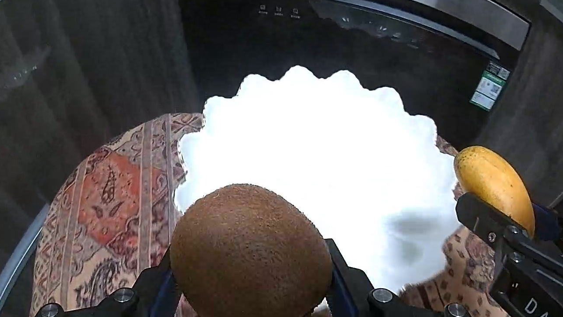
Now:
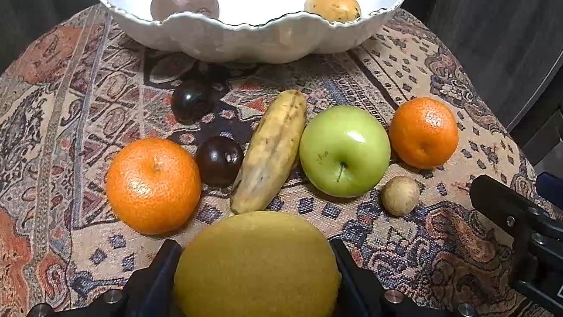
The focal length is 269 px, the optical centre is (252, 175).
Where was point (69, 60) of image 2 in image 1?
[138, 225]
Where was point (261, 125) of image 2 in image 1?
out of view
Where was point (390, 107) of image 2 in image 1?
hidden
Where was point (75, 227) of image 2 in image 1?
out of view
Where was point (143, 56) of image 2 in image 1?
hidden
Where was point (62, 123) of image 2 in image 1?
out of view
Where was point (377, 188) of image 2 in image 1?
out of view
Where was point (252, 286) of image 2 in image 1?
out of view
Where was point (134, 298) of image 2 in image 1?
on the gripper
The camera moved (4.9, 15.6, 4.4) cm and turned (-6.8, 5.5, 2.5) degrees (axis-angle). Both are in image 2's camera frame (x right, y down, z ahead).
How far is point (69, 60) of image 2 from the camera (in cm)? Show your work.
Match in image 1: (138, 225)
Lens distortion: too large to triangulate
Depth by eye ~ 22.4 cm
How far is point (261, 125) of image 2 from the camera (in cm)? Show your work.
Match in image 1: out of view, so can't triangulate
Depth by eye ~ 14.4 cm
